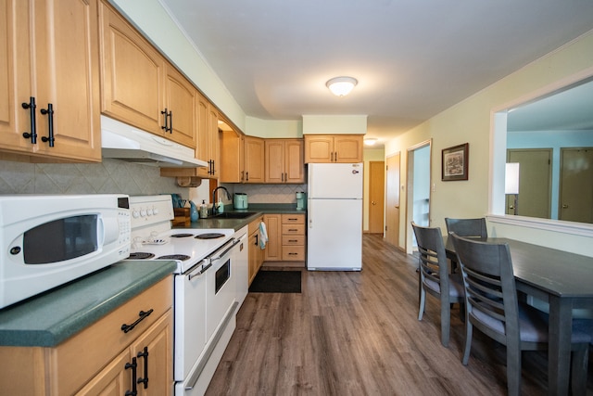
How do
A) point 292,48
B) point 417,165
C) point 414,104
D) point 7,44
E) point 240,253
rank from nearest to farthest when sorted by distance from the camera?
point 7,44, point 292,48, point 240,253, point 414,104, point 417,165

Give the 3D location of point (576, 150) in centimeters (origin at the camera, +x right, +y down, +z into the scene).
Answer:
(472, -80, 402)

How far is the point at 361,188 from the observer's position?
3596 mm

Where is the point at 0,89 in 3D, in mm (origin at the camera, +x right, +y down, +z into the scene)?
(-892, -327, 721)

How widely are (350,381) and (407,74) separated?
268 cm

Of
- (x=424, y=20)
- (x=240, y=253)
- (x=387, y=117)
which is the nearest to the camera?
(x=424, y=20)

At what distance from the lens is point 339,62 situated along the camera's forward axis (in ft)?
7.21

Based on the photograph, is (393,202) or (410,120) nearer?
(410,120)

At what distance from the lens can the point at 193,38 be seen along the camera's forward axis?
1843mm

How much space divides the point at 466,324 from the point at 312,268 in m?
2.23

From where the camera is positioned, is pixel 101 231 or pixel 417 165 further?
pixel 417 165

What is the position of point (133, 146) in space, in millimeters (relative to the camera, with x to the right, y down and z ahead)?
(-784, -246, 1153)

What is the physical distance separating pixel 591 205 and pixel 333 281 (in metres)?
4.53

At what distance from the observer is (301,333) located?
2062 mm

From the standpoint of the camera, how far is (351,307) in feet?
8.28

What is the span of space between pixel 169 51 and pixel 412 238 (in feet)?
15.0

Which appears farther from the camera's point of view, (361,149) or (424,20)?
(361,149)

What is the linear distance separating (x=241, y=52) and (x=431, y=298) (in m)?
3.21

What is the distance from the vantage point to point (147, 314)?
941 millimetres

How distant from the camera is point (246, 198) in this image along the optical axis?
4.12 meters

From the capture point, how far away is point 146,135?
137 cm

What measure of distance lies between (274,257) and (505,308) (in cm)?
290

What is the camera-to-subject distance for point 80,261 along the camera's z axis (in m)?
0.85
